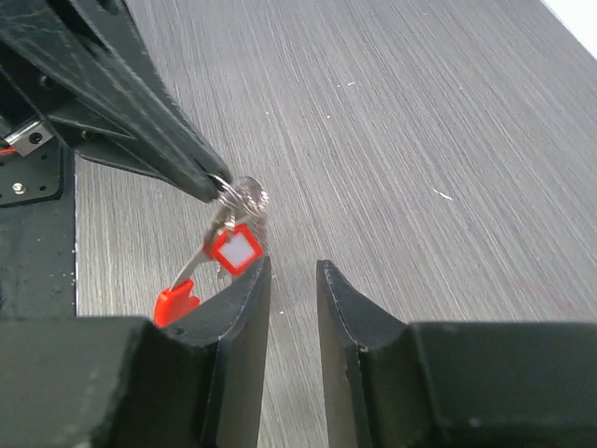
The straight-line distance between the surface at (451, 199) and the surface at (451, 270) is 3.3 in.
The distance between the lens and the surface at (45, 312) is 12.3 in.
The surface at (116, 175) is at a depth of 15.0 in.
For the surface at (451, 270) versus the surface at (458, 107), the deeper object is the surface at (458, 107).
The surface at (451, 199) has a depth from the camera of 15.4 in.
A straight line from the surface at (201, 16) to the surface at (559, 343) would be 23.2 in long.
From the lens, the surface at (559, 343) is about 1.3 in away.
